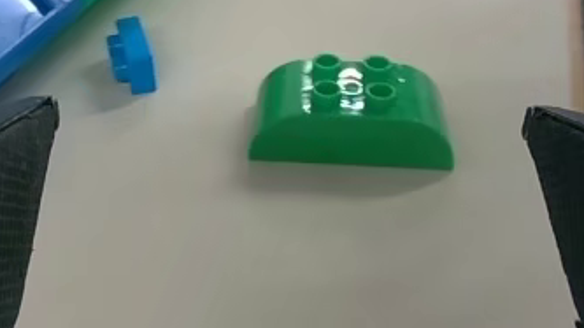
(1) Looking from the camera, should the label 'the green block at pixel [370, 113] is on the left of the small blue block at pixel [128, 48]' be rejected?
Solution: yes
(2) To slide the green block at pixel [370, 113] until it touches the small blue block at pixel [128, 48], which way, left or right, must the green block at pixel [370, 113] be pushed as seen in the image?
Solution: left
